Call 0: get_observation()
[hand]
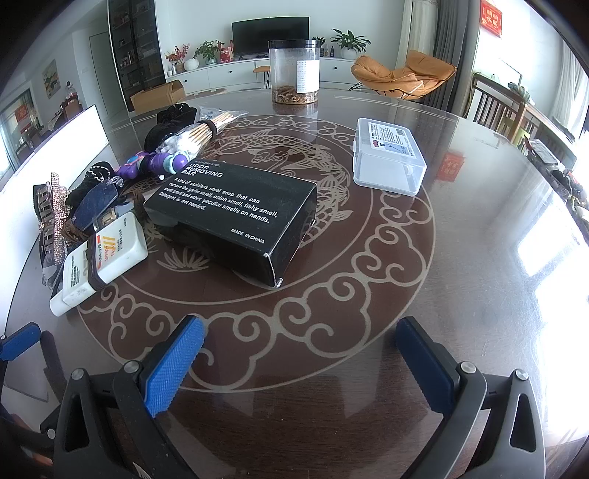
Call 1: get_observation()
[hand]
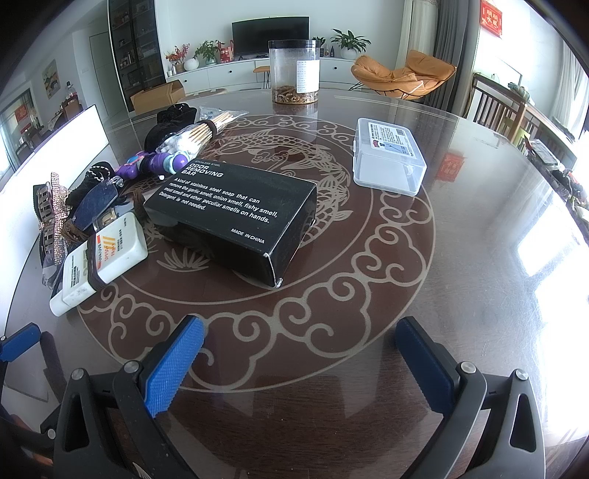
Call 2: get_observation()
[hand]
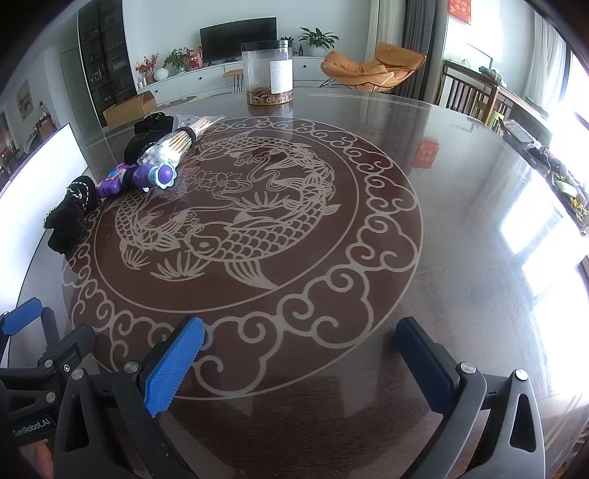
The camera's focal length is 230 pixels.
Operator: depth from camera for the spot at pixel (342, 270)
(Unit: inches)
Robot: 5.3 inches
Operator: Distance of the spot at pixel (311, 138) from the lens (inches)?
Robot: 9.3 inches
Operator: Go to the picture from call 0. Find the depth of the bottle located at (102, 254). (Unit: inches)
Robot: 4.8 inches
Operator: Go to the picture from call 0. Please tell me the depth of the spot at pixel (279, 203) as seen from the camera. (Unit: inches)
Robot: 4.6 inches
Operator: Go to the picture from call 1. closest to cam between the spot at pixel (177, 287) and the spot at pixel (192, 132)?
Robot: the spot at pixel (177, 287)
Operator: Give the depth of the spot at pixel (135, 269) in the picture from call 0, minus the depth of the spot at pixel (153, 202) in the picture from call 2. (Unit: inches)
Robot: -1.6 inches
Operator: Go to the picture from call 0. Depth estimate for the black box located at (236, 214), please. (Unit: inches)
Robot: 4.5 inches
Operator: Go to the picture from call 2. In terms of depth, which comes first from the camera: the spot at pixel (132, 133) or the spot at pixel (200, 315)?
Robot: the spot at pixel (200, 315)
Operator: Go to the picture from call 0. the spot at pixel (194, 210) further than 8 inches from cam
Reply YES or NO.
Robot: NO
